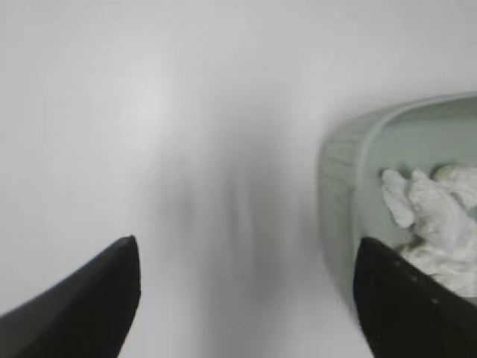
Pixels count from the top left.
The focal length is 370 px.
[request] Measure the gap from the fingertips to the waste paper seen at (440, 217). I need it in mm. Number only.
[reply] 192
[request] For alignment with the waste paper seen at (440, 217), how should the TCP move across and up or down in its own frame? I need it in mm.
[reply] right 136, down 51
